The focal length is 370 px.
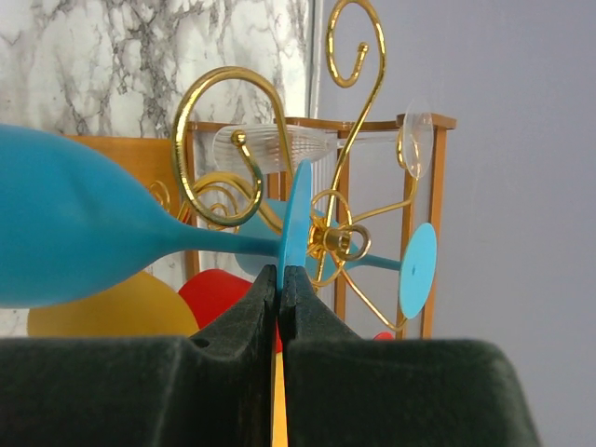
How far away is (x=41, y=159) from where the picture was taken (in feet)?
0.450

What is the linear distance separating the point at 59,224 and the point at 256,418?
0.365ft

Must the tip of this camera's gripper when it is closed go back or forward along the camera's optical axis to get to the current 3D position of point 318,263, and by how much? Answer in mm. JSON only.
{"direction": "forward", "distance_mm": 69}

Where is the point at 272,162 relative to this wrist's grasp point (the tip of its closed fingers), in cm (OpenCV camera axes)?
(-2.0, -8.1, 21.6)

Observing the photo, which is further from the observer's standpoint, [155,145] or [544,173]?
[544,173]

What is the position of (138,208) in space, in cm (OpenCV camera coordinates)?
(-6.5, -0.7, 14.6)

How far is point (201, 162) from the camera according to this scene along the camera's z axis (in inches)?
20.49

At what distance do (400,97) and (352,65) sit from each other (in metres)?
0.118

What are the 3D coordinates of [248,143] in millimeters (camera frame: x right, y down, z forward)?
(-51, -80, 362)

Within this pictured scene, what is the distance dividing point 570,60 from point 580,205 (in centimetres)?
19.2

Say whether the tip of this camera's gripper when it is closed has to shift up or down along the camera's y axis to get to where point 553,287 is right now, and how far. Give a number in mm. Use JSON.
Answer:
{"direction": "down", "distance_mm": 70}

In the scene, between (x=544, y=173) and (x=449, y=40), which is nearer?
(x=544, y=173)

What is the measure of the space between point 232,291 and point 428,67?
0.506 metres

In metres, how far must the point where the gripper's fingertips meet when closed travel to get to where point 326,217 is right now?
0.072

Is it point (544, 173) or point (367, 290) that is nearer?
point (544, 173)

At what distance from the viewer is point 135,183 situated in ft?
0.511

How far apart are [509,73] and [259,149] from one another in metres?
0.406

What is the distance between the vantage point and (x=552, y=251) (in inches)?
20.18

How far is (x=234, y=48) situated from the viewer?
54.2cm

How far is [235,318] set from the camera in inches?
3.55

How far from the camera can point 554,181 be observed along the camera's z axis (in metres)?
0.503

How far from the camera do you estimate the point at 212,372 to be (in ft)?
0.134

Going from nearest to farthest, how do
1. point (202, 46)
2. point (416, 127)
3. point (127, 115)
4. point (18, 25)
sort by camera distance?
point (416, 127), point (18, 25), point (127, 115), point (202, 46)

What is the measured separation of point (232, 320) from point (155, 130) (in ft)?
1.410

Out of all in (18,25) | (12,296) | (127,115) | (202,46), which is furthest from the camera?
(202,46)

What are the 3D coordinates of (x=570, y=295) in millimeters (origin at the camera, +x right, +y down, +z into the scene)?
(377, 98, 505)

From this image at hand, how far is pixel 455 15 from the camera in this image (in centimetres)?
55.9
